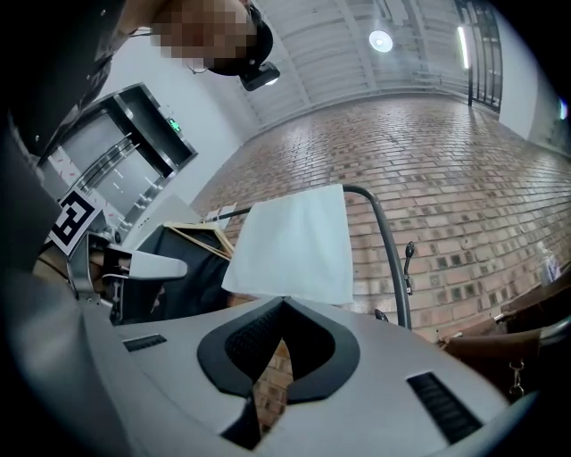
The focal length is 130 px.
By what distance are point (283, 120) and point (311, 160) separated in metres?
3.424

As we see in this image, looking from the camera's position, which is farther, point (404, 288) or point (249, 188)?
point (249, 188)

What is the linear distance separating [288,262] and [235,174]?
5.910ft

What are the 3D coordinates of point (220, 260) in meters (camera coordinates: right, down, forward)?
(-0.340, 0.173, 0.646)

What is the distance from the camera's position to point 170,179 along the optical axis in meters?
1.786

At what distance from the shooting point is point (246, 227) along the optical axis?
51.6cm

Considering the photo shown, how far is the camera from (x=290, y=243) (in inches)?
15.33

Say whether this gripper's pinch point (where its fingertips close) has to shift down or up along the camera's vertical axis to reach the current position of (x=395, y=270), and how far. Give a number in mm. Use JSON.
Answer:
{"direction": "down", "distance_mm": 37}

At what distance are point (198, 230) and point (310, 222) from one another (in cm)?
56.8

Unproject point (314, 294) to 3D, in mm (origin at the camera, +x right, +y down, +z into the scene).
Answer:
(63, 153, 279)

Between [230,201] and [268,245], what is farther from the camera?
[230,201]

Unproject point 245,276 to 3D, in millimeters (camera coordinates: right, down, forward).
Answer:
(-122, 149, 382)

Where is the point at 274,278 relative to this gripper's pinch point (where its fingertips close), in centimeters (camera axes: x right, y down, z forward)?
(-2.5, 8.3, 23.5)

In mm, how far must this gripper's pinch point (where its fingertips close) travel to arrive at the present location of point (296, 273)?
231

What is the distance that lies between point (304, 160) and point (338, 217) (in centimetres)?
97.3

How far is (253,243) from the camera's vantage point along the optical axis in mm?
452

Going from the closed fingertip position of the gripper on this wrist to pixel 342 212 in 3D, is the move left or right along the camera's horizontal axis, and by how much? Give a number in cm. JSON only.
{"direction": "right", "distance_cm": 17.0}

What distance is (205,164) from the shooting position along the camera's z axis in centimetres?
240.1

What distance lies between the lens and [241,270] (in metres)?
0.402

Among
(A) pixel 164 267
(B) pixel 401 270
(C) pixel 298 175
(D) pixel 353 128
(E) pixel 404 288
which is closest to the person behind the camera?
(A) pixel 164 267

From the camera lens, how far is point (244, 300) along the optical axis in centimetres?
57.2

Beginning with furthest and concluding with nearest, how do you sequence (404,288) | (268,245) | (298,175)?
(298,175) > (268,245) > (404,288)

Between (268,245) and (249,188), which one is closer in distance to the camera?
(268,245)

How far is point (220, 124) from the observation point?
2.712m

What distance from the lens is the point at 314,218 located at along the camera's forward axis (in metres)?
0.405

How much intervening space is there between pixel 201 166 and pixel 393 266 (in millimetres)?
3136

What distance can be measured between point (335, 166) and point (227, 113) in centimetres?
384.2
